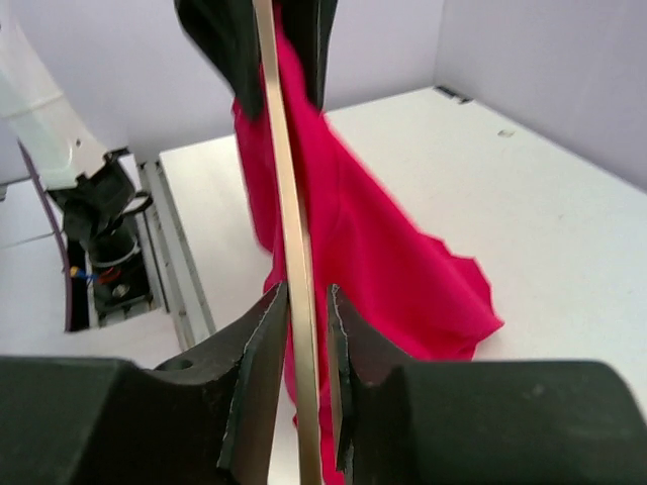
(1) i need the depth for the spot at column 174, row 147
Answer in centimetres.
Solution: That's 83.2 centimeters.
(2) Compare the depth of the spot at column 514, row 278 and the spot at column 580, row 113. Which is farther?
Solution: The spot at column 580, row 113 is more distant.
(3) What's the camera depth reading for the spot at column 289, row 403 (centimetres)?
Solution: 40.5 centimeters from the camera.
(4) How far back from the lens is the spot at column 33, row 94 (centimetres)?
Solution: Roughly 39.1 centimeters.
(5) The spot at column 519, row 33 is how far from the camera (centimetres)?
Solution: That's 76.9 centimeters.
